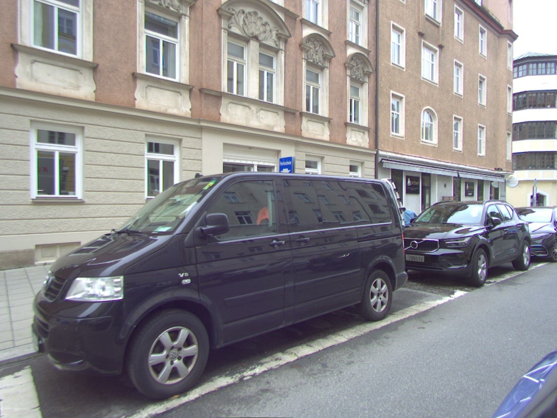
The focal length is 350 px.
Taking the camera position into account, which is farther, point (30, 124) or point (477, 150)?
point (477, 150)

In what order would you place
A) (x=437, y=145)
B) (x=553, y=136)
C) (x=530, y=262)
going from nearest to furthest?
(x=530, y=262), (x=437, y=145), (x=553, y=136)

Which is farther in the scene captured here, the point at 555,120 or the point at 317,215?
the point at 555,120

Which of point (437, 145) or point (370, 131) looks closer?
point (370, 131)

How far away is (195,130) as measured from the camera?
10207 mm

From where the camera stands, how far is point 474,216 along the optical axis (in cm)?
933

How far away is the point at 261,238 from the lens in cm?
345

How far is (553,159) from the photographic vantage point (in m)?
39.0

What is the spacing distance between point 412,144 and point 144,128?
46.7 ft

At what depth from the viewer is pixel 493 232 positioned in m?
7.23

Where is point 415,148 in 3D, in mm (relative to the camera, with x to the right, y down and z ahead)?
(7227, -3114, 18844)

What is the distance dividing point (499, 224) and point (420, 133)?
42.7ft

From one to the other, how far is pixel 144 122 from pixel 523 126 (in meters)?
48.2

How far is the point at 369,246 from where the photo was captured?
15.2ft

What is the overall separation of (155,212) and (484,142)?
88.2ft

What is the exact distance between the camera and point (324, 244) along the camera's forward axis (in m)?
4.10

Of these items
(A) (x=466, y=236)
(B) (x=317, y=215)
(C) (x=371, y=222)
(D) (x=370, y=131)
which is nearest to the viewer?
(B) (x=317, y=215)

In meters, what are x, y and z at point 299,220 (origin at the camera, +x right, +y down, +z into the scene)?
(0.22, 0.12, 3.75)

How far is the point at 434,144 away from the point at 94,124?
59.0 ft

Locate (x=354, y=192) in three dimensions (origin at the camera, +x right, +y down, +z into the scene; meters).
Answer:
(0.96, -0.20, 4.45)

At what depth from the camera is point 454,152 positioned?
865 inches

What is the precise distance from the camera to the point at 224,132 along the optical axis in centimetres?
1085

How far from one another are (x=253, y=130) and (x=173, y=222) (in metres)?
8.61
